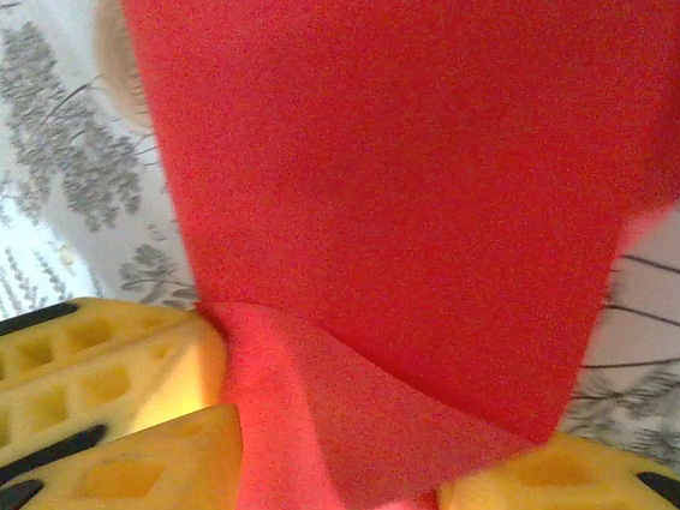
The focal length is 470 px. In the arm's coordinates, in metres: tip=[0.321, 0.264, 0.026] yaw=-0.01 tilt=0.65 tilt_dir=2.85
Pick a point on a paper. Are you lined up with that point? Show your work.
Paper: pixel (399, 430)
Spot straight below the gripper: (350, 415)
Error right in the image ≈ 0.011 m
Error up in the image ≈ 0.001 m
Image right, in the arm's axes = (cos(yaw), sin(yaw)) = (cos(-0.01), sin(-0.01)) = (1.000, -0.010)
Image up, in the arm's axes = (-sin(yaw), cos(yaw)) = (0.010, 1.000)
Move = error right × image right + error up × image up = 0.011 × (1.000, -0.010) + 0.001 × (0.010, 1.000) = (0.011, 0.001) m
Target = tip + move = (0.321, 0.264) + (0.011, 0.001) = (0.332, 0.265) m
Length of the move = √(0.011² + 0.001²) = 0.011 m
Lined up (within 0.02 m)? 0.011 < 0.02, so yes
